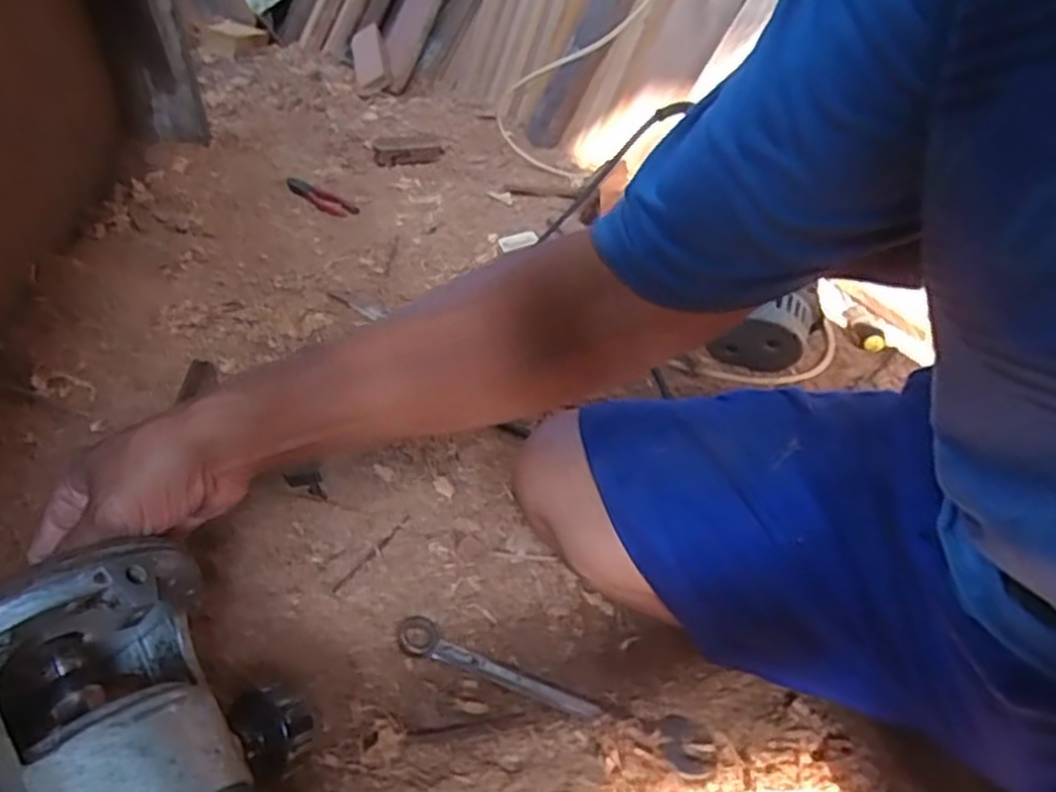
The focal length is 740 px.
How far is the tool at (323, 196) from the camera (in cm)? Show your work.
Opposite edges: (285, 181), (357, 214)
Actual size across the line of sight ≈ 14.3 cm
Size in the image = √((357 - 285)² + (214 - 181)²) = 79 px
Depth = focal length × actual size / size in the image = 740 × 14.3 / 79 = 133.9 cm
